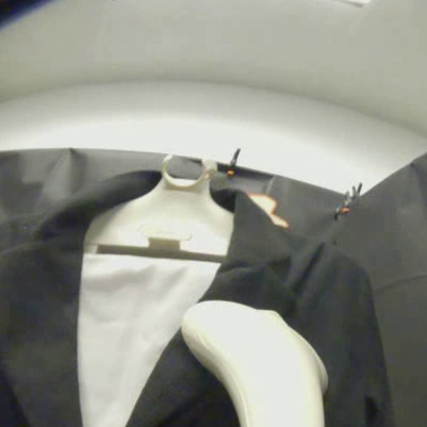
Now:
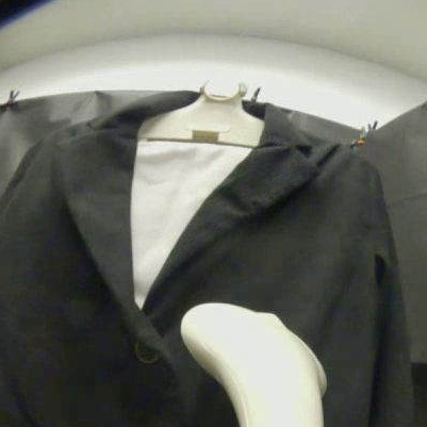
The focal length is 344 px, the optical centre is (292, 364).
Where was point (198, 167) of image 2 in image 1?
[155, 298]
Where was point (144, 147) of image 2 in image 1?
[91, 264]
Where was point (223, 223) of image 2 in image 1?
[184, 395]
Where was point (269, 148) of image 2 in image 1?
[239, 271]
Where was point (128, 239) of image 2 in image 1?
[77, 398]
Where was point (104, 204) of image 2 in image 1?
[46, 356]
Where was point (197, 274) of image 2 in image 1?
out of view
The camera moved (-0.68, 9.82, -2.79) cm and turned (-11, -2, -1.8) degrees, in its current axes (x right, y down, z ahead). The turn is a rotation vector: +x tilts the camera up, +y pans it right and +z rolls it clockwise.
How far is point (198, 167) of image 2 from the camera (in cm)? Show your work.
In image 1: (155, 298)
Lens distortion: too large to triangulate
Estimated depth ~ 24.7 cm
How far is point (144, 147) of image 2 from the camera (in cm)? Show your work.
In image 1: (91, 264)
Lens distortion: too large to triangulate
Estimated depth ~ 23.7 cm
